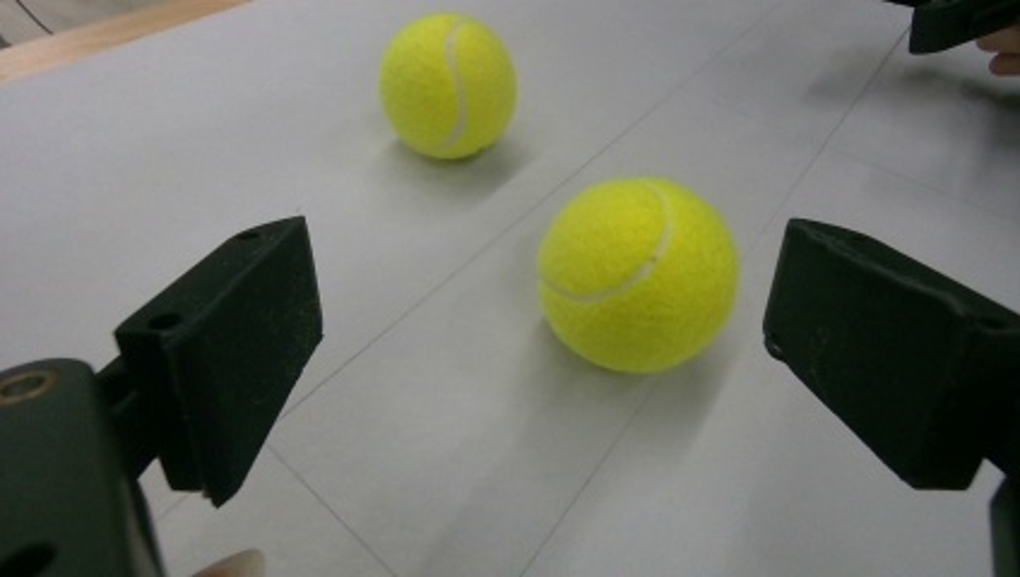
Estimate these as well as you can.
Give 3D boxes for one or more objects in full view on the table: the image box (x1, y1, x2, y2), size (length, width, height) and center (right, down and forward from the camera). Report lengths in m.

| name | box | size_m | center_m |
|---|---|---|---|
| yellow tennis ball | [536, 178, 739, 373] | [0.059, 0.042, 0.061] | [0.038, 0.003, 0.171] |

